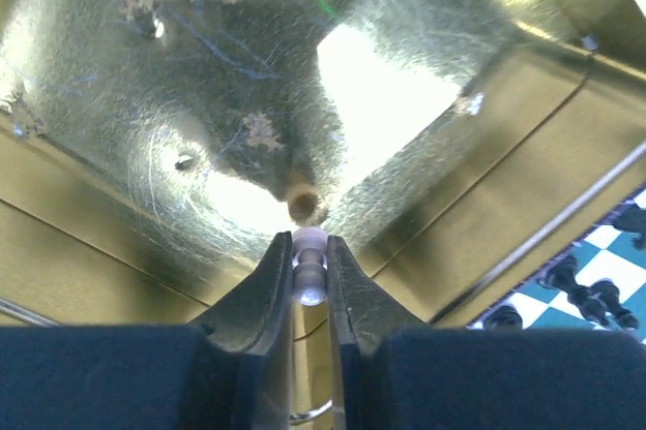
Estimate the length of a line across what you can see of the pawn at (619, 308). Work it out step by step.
True size ~ 3.1 cm
Edges: (597, 281), (636, 329)
Apparent size = sqrt((636 - 597)**2 + (329 - 281)**2) = 62 px
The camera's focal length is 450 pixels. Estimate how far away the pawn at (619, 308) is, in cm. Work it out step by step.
Depth = focal length * true size / apparent size = 450 * 3.1 / 62 = 22.5 cm
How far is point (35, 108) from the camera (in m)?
0.138
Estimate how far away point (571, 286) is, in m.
0.208
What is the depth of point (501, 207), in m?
0.149
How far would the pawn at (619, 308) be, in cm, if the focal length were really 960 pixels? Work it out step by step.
Depth = focal length * true size / apparent size = 960 * 3.1 / 62 = 48.0 cm
